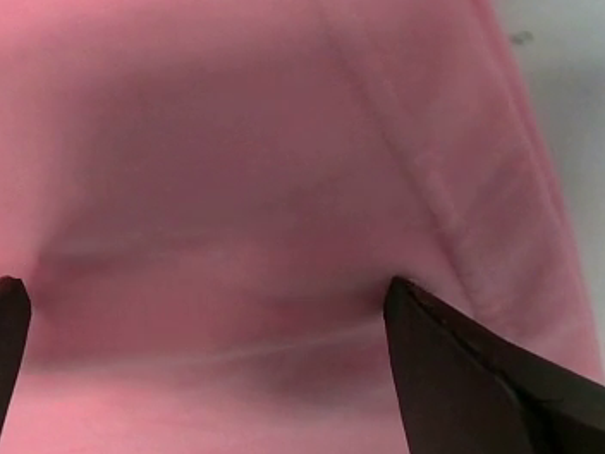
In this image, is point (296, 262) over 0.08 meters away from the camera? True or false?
true
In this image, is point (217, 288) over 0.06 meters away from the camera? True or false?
true
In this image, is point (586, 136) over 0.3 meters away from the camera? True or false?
false
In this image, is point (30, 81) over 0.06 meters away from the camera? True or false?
true
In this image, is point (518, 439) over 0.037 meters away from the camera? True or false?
true
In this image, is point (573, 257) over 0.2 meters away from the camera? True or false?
false
